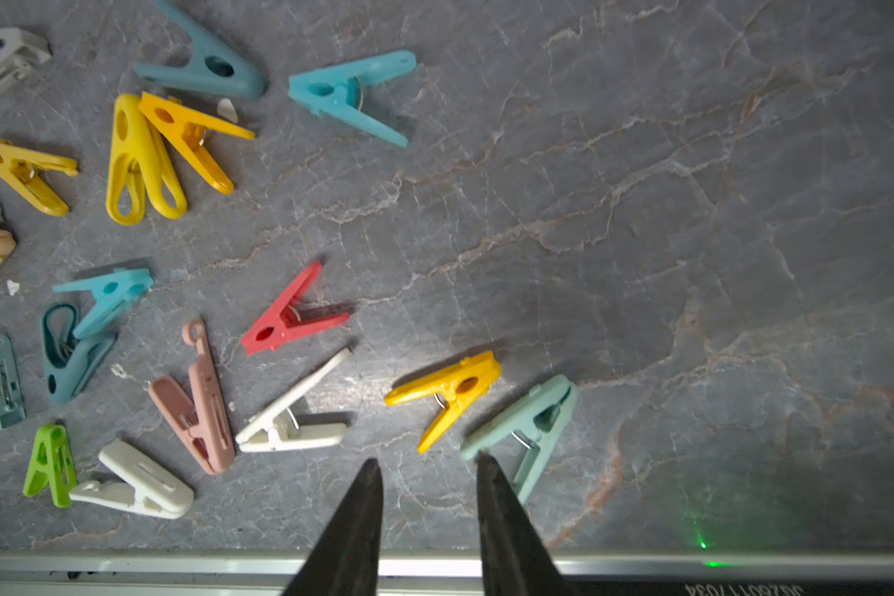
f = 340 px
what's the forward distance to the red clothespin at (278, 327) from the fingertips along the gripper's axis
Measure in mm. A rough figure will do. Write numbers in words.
seventy-five millimetres
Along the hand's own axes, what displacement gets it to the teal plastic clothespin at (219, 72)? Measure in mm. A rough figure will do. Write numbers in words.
left: ninety-five millimetres, then up: one hundred two millimetres, then forward: one hundred fifteen millimetres
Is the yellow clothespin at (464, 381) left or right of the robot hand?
right
